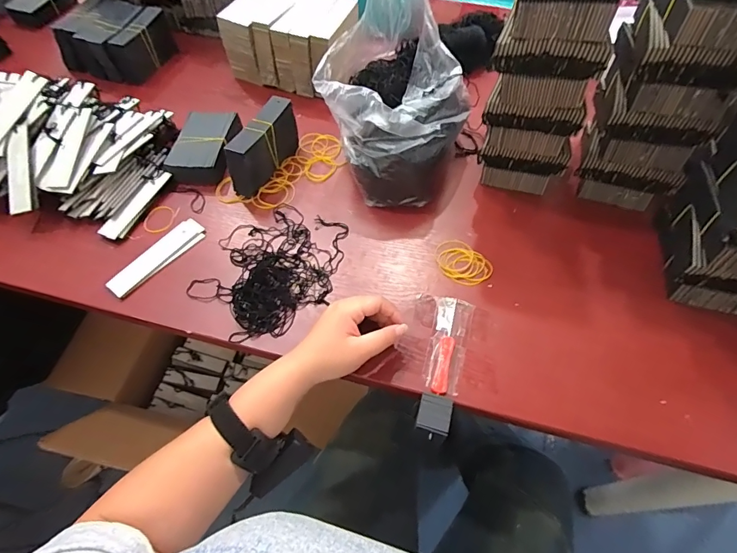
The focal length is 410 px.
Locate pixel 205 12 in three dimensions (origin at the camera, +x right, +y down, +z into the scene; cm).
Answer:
(-31.5, -51.1, 78.8)

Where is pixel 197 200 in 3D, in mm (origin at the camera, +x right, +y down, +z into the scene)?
(-248, -111, 592)

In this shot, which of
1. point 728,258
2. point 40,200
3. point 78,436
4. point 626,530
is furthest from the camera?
point 626,530

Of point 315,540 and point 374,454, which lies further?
point 374,454

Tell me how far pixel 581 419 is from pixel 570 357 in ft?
0.218

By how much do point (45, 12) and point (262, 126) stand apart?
28.62 inches

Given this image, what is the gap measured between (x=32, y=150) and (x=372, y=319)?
0.530 metres

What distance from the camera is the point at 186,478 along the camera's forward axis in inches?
14.36

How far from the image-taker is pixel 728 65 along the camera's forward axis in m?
0.392

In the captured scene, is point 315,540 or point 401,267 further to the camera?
point 401,267

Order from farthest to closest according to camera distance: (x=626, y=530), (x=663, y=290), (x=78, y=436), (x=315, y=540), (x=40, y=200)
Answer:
(x=626, y=530) → (x=78, y=436) → (x=40, y=200) → (x=663, y=290) → (x=315, y=540)

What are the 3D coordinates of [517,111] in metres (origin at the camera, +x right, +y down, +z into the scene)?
(0.175, -0.193, 0.478)

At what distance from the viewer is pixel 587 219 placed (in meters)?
0.553

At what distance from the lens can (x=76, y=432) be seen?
2.565ft

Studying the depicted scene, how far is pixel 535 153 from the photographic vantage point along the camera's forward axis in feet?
1.725

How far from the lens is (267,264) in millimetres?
519

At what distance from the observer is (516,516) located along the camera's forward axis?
1.889 ft

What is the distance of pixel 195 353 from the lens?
1033mm

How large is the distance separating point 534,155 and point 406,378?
0.331m

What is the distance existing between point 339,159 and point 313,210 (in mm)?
112

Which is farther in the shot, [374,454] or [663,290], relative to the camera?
[374,454]

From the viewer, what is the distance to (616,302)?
47.4 cm

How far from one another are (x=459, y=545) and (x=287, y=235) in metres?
0.500
